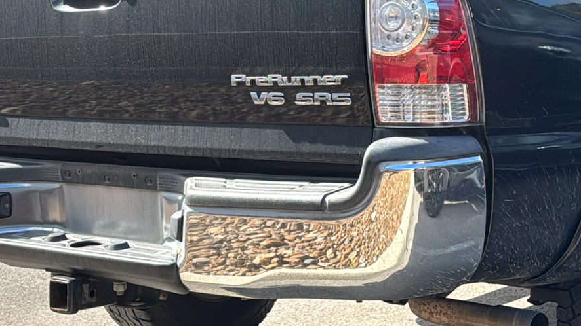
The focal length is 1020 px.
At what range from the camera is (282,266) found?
239 cm

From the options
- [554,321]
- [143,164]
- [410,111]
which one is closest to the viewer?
[410,111]

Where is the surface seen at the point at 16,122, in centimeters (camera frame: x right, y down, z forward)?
(-81, -12, 305)

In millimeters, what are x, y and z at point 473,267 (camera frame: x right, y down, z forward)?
(414, 237, 2312)

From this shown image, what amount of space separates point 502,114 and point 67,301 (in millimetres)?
1256

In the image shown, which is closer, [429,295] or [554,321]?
[429,295]

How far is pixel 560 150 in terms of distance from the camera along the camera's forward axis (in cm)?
249

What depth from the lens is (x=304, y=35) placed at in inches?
93.6

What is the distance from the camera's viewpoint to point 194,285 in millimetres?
2526

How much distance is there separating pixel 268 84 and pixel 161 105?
14.5 inches

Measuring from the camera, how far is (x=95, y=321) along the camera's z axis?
15.0ft

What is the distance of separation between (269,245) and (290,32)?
50cm

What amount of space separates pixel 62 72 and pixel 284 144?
0.77 metres

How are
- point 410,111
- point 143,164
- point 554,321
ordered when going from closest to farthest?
point 410,111 → point 143,164 → point 554,321

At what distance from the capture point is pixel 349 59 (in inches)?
91.3

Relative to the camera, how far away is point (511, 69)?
2366 millimetres

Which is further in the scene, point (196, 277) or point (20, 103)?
point (20, 103)

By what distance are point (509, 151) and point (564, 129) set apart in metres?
0.23

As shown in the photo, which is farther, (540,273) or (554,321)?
(554,321)

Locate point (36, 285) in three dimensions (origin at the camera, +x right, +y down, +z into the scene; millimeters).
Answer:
(-1274, 612, 5218)

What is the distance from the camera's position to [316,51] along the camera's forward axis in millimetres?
2363

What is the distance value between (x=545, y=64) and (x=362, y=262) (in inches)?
26.5

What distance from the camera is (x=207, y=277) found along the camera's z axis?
249 centimetres
